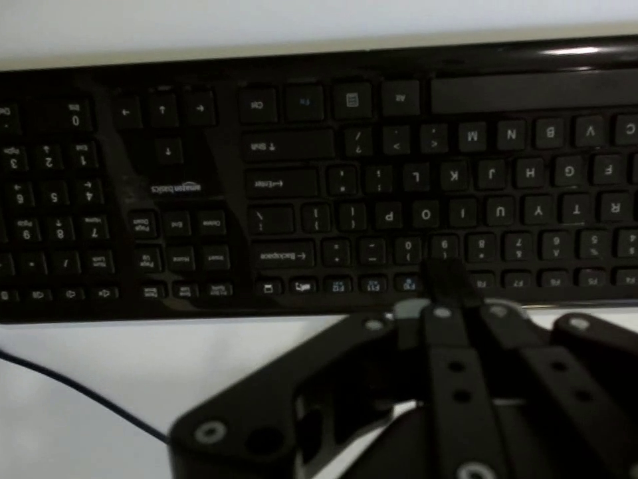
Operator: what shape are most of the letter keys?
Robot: square with rounded corners
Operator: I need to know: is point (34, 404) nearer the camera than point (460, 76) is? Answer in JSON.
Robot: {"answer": false}
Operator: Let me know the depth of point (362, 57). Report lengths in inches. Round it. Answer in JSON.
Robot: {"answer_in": 9}
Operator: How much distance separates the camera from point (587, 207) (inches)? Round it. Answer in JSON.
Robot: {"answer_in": 9}
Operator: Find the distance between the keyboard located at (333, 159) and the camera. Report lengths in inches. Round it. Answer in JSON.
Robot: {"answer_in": 10}
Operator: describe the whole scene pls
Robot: A black keyboard lies on a white surface and appears upside down from this camera's view. A dark mechanical gripper with visible screws reaches in from the bottom, its tip over the keys. A thin dark cable runs across the surface at the lower left.
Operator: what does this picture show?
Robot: A black robotic gripper reaching over an upside-down black keyboard on a white surface.
